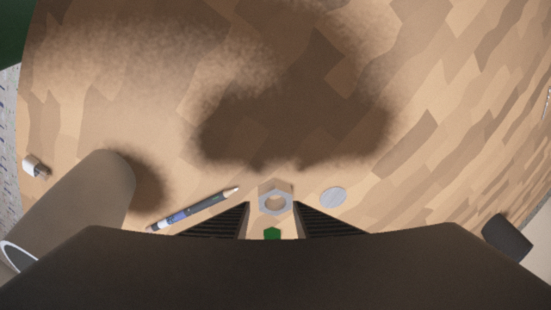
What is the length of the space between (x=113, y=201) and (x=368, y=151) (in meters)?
0.190

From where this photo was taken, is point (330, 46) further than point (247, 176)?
No

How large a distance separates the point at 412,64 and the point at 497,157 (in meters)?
0.198

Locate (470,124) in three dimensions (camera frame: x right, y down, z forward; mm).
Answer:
(187, -29, 170)

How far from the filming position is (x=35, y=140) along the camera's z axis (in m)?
0.138

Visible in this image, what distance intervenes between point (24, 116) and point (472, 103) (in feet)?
1.345

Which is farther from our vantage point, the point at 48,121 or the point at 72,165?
the point at 72,165

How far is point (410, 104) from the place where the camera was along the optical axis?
0.511 feet

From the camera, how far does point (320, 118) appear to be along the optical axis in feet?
0.515

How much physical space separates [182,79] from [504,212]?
52.3cm

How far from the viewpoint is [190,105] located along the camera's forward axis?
0.471ft

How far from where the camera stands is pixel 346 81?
0.144 metres

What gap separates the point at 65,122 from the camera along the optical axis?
0.136 m

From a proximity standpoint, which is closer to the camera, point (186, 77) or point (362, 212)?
point (186, 77)

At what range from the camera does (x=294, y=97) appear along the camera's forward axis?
14.8cm

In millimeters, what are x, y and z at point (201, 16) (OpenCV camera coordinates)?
(-42, -80, 115)

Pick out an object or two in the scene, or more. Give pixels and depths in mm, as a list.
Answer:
- plug (35, 168): 142 mm
- cup (72, 207): 96 mm
- coin (332, 197): 195 mm
- nut (275, 204): 187 mm
- pen (190, 210): 183 mm

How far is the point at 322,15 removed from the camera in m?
0.121
